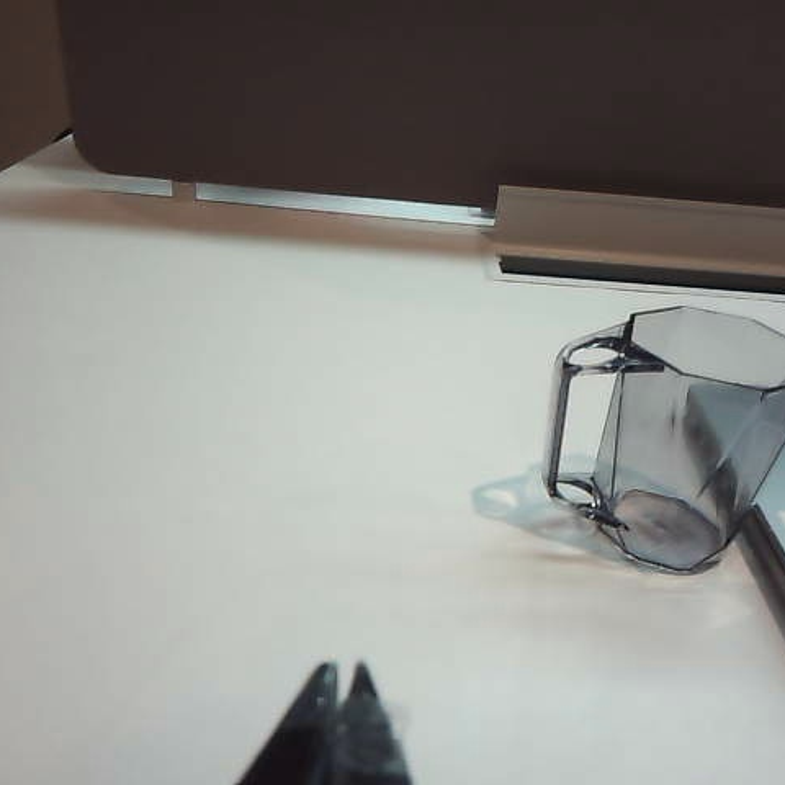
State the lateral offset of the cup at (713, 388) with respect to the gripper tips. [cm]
right 12.3

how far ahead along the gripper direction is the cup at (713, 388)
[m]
0.191

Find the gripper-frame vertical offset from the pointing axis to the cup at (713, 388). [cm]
down 5.9

